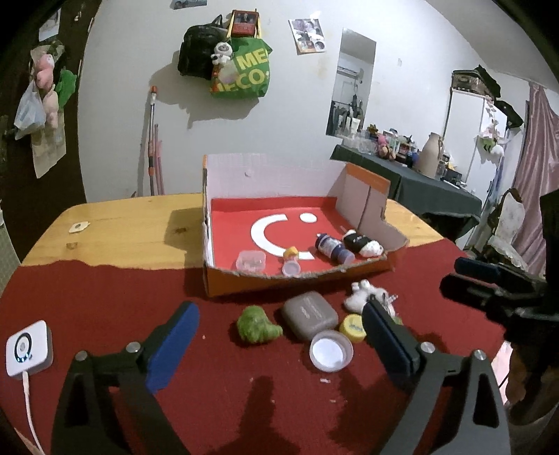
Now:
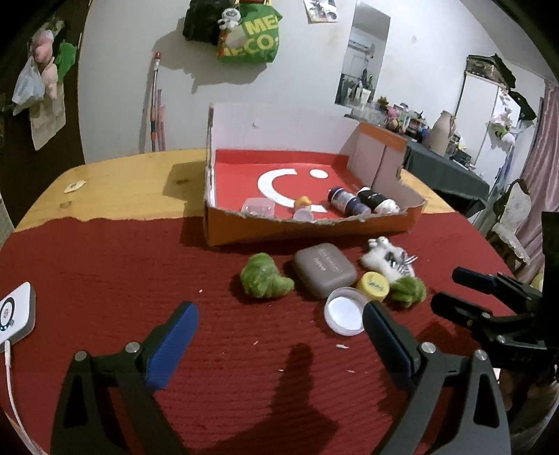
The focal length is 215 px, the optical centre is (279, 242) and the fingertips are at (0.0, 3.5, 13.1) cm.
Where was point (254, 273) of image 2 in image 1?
[248, 324]
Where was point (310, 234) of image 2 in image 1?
[297, 284]
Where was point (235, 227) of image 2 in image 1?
[230, 283]
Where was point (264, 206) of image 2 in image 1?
[256, 259]
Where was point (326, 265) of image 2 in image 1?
[311, 312]
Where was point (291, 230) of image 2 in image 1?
[279, 283]
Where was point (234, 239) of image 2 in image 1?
[230, 292]
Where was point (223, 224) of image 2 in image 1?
[220, 280]
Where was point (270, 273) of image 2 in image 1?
[262, 323]
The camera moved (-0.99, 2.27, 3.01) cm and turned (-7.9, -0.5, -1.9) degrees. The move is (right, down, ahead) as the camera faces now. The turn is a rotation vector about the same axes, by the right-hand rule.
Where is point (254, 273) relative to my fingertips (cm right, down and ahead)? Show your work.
Same point in image 1: (248, 324)
Lens distortion: too large to triangulate
Estimated depth ~ 15.7 cm
Right of the camera = (x - centre x) * depth / focal length = (254 - 279) * 15.7 / 215 = -1.8 cm
Down from the camera = (y - centre y) * depth / focal length = (273 - 242) * 15.7 / 215 = 2.3 cm
From the fingertips = (right, down, depth) - fingertips = (-1.8, 2.3, 15.7) - (0.0, 3.5, 13.1) = (-1.8, -1.2, 2.6) cm
Between the fingers? no
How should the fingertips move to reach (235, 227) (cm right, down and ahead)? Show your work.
Same point in image 1: (230, 283)
Lens distortion: too large to triangulate
Estimated depth ~ 18.4 cm
Right of the camera = (x - centre x) * depth / focal length = (235 - 279) * 18.4 / 215 = -3.8 cm
Down from the camera = (y - centre y) * depth / focal length = (227 - 242) * 18.4 / 215 = -1.3 cm
From the fingertips = (right, down, depth) - fingertips = (-3.8, -1.3, 18.4) - (0.0, 3.5, 13.1) = (-3.8, -4.8, 5.3) cm
Between the fingers? no
